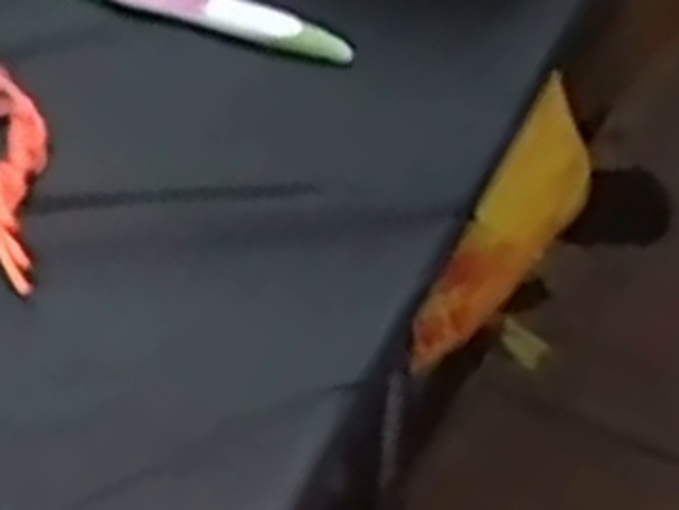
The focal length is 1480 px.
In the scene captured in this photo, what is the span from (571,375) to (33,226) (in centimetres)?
84.0

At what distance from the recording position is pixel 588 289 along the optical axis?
1302 mm

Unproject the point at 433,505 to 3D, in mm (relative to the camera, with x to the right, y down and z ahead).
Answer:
(87, 229, 1352)

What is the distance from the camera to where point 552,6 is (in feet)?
2.192

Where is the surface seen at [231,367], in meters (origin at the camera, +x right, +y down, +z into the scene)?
(-0.039, 0.040, 0.528)

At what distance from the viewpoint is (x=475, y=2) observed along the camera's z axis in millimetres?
672

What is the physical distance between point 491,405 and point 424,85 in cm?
72.7

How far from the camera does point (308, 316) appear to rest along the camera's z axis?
1.747 ft

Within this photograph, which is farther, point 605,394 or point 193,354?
point 605,394

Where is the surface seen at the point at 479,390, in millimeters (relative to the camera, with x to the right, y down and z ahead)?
(125, 121, 1325)

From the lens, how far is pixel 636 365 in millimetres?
1345

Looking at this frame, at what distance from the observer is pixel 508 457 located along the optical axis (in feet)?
4.456

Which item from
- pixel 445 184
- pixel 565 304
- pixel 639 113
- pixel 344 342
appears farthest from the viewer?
pixel 639 113

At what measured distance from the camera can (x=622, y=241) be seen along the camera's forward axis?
128.4cm

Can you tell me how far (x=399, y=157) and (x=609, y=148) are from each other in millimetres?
1033

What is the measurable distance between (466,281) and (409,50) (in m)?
0.284

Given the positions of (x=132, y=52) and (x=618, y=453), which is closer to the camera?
(x=132, y=52)

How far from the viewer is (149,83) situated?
0.670 meters

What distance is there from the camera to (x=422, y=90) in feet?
2.109

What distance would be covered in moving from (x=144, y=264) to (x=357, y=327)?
85 millimetres

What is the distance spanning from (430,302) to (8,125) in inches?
14.97

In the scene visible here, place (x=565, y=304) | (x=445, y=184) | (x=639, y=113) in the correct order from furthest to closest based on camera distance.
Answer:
1. (x=639, y=113)
2. (x=565, y=304)
3. (x=445, y=184)
